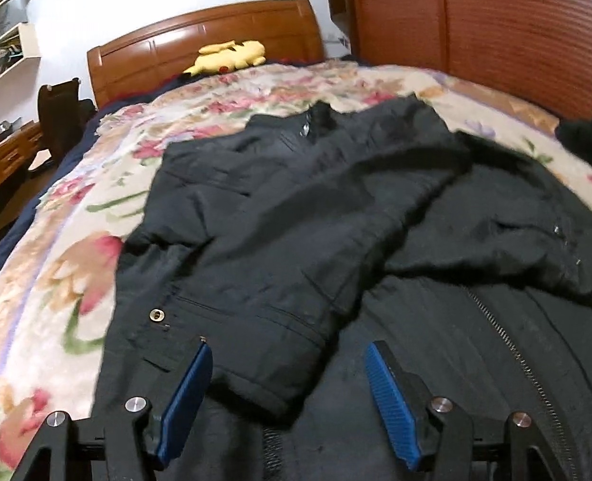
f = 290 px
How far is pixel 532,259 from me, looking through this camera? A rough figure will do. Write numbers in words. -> Fifteen centimetres
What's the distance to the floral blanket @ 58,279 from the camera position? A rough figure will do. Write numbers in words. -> Twenty-five centimetres
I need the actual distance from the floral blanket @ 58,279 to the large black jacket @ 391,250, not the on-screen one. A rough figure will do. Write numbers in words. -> Thirty-three centimetres
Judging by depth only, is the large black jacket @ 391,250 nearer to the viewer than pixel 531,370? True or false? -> False
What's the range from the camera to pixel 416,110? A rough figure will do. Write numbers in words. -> Forty centimetres
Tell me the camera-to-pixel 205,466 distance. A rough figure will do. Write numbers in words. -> Ten centimetres
